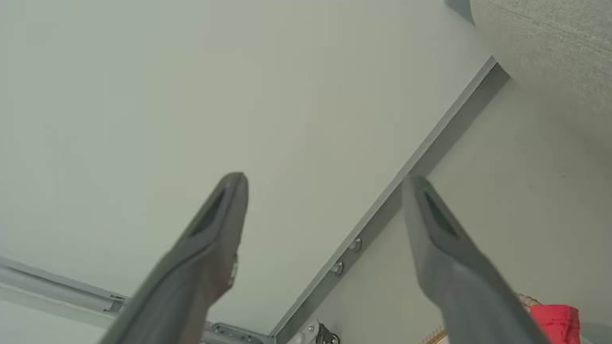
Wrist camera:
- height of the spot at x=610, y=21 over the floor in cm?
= 33.3
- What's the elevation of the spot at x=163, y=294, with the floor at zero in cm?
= 52.7
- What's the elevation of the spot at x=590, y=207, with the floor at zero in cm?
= 0.0
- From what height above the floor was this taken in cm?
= 53.8
